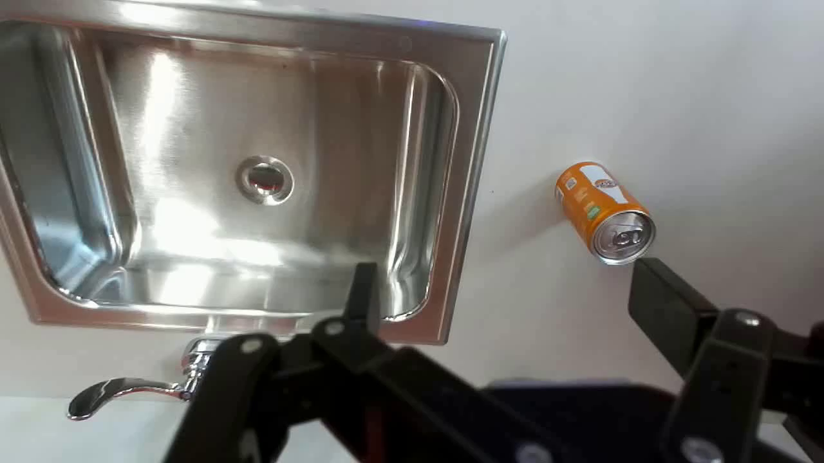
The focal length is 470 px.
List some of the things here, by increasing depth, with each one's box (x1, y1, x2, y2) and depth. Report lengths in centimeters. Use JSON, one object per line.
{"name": "orange soda can", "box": [555, 161, 655, 265], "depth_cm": 39.1}
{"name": "stainless steel sink", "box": [0, 0, 505, 343], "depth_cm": 54.8}
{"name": "chrome faucet", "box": [68, 338, 223, 421], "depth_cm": 55.6}

